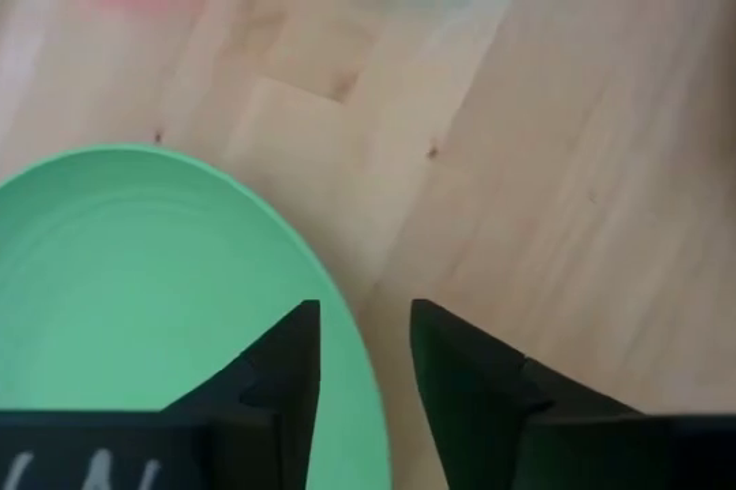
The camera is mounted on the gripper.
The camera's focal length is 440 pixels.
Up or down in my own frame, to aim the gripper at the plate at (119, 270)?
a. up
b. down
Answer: b
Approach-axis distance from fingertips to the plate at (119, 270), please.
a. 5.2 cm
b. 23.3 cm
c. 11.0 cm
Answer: c
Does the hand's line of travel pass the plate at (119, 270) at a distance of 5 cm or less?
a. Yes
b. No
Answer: b
